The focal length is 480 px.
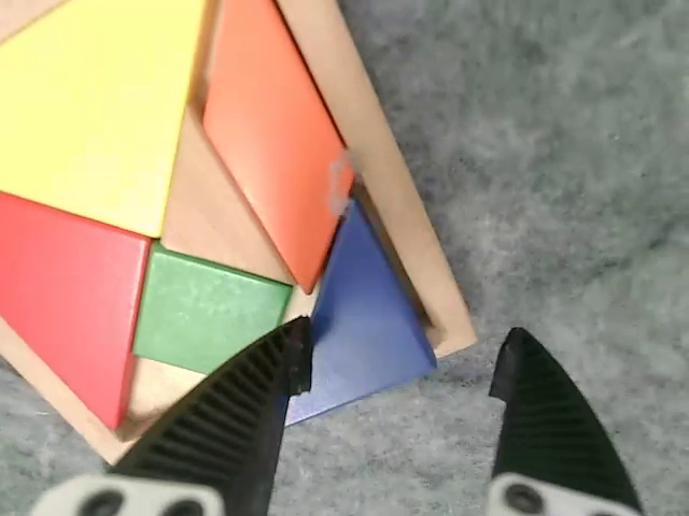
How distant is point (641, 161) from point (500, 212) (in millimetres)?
34

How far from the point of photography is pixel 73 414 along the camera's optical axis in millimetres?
146

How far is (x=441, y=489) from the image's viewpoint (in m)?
0.169

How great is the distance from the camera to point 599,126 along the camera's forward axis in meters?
0.114

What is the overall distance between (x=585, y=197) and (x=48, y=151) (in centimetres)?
12.7

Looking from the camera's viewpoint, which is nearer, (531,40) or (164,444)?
(164,444)

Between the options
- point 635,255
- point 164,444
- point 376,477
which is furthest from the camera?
point 376,477

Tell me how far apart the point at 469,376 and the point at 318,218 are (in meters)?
0.071

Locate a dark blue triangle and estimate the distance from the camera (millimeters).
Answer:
[361,312], 122 millimeters

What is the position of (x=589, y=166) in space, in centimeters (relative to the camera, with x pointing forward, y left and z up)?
(11.8, -5.7, 2.2)

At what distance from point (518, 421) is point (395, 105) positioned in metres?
0.073

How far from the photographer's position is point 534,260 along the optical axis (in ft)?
0.426

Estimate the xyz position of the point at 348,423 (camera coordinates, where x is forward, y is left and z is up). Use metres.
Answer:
(0.157, 0.002, -0.053)

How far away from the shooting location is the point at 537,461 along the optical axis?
3.25 inches

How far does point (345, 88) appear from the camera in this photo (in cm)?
10.2

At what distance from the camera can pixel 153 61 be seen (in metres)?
0.101

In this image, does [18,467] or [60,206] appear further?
[18,467]

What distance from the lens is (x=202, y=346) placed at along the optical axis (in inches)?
5.25
